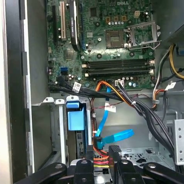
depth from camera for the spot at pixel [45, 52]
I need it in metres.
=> 0.344 m
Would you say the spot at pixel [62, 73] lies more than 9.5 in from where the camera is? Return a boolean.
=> True
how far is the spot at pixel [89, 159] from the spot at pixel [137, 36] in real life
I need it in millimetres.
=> 309 mm
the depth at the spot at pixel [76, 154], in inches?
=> 8.4 in
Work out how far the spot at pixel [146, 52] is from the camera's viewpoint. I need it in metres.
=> 0.348 m
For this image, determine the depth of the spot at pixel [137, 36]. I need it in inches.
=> 13.8 in
